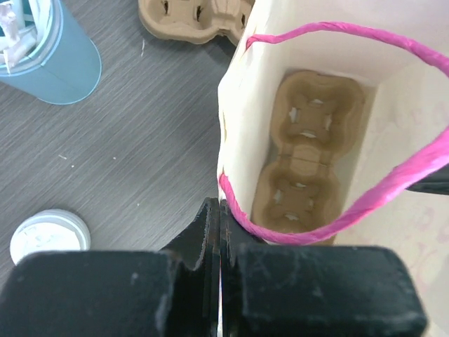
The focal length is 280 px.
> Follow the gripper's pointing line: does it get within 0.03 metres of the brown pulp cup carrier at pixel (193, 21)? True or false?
false
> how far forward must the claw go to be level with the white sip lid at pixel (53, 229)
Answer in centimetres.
8.2 centimetres
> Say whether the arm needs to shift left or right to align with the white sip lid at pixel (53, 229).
left
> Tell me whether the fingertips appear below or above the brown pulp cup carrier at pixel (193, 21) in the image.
below
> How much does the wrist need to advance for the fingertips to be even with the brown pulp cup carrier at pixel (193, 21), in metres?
0.321 metres
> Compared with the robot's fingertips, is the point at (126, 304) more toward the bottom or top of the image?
bottom
